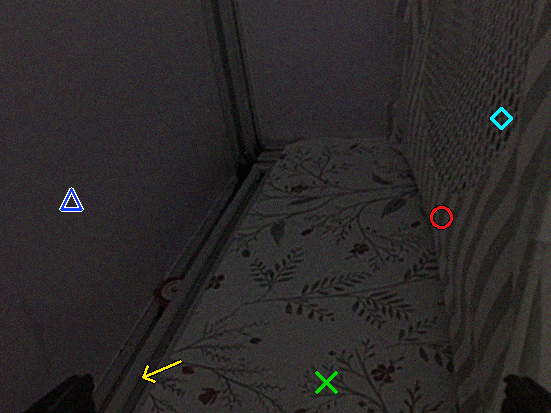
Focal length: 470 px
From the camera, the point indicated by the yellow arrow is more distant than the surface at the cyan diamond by 8.8 cm.
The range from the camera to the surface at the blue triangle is 30.6 cm.
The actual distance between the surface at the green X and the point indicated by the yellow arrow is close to 11.1 cm.
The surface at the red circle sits 25.0 cm from the camera.
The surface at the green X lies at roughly 24.5 cm from the camera.
